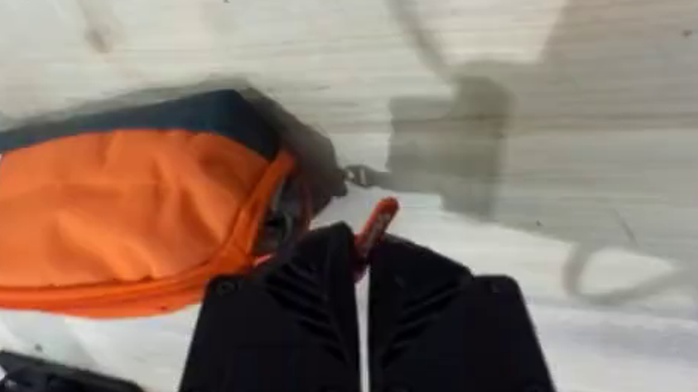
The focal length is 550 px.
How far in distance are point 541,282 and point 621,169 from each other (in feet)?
0.217

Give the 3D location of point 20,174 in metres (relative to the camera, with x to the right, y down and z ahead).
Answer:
(-0.152, -0.010, 0.258)

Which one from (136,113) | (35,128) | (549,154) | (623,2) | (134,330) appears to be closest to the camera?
(623,2)

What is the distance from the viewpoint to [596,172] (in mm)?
201

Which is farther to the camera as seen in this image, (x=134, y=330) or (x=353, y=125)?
(x=134, y=330)

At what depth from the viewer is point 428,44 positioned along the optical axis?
19.8 cm

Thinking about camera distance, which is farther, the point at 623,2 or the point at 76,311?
the point at 76,311

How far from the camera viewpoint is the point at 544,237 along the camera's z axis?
22.6 cm

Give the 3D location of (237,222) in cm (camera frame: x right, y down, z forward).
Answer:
(-4.3, 1.0, 21.4)

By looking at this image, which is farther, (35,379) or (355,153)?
(35,379)

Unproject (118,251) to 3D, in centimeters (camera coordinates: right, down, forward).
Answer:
(-8.9, 2.1, 21.5)

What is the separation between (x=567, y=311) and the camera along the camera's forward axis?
0.800 feet

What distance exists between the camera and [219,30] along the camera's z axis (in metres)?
0.230

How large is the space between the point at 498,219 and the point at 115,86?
0.193 metres

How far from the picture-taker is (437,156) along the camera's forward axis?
22.4 centimetres

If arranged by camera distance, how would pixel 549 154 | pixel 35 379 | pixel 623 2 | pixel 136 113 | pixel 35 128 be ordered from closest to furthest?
pixel 623 2, pixel 549 154, pixel 136 113, pixel 35 128, pixel 35 379

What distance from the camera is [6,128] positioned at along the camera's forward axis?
330 millimetres

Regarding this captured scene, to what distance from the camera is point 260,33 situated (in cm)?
22.4

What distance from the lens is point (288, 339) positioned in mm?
151

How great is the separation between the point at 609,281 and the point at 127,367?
0.391 m

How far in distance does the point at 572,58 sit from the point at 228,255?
0.464 feet

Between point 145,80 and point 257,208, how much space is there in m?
0.093

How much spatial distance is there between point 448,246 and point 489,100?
0.247ft
